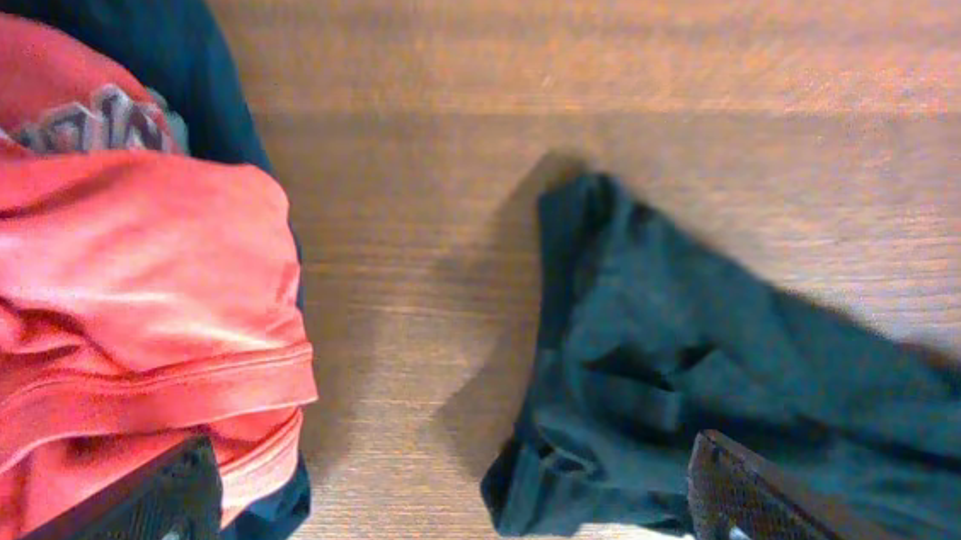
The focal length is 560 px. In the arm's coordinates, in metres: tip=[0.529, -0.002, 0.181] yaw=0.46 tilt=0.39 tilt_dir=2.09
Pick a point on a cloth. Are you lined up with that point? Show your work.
Cloth: at (103, 350)
Where the gripper would land: (465, 308)
Error right in the picture ~ -0.122 m
Error up in the picture ~ -0.002 m
Picture right, in the arm's axes = (cos(yaw), sin(yaw)) = (cos(0.46), sin(0.46)) = (0.896, 0.444)
Picture up, in the arm's axes = (-sin(yaw), cos(yaw)) = (-0.444, 0.896)
Move = error right * picture right + error up * picture up = -0.122 * (0.896, 0.444) + (-0.002) * (-0.444, 0.896) = (-0.108, -0.056) m
Target = tip + move = (0.529, -0.002) + (-0.108, -0.056) = (0.421, -0.058) m
Length of the move = sqrt((-0.108)**2 + (-0.056)**2) = 0.122 m
Lined up (within 0.02 m)? 0.122 >= 0.02, so no
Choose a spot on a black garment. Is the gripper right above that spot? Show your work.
Black garment: at (682, 351)
Where the gripper would land: (465, 308)
Error right in the picture ~ 0.105 m
Error up in the picture ~ -0.018 m
Picture right, in the arm's axes = (cos(yaw), sin(yaw)) = (cos(0.46), sin(0.46)) = (0.896, 0.444)
Picture up, in the arm's axes = (-sin(yaw), cos(yaw)) = (-0.444, 0.896)
Move = error right * picture right + error up * picture up = 0.105 * (0.896, 0.444) + (-0.018) * (-0.444, 0.896) = (0.102, 0.030) m
Target = tip + move = (0.529, -0.002) + (0.102, 0.030) = (0.631, 0.028) m
Length of the move = sqrt(0.102**2 + 0.030**2) = 0.106 m
Lined up (within 0.02 m)? 0.106 >= 0.02, so no
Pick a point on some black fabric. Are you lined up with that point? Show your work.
Black fabric: at (125, 4)
Where the gripper would land: (465, 308)
Error right in the picture ~ -0.144 m
Error up in the picture ~ 0.134 m
Picture right, in the arm's axes = (cos(yaw), sin(yaw)) = (cos(0.46), sin(0.46)) = (0.896, 0.444)
Picture up, in the arm's axes = (-sin(yaw), cos(yaw)) = (-0.444, 0.896)
Move = error right * picture right + error up * picture up = -0.144 * (0.896, 0.444) + 0.134 * (-0.444, 0.896) = (-0.189, 0.056) m
Target = tip + move = (0.529, -0.002) + (-0.189, 0.056) = (0.340, 0.054) m
Length of the move = sqrt((-0.189)**2 + 0.056**2) = 0.197 m
Lined up (within 0.02 m)? 0.197 >= 0.02, so no
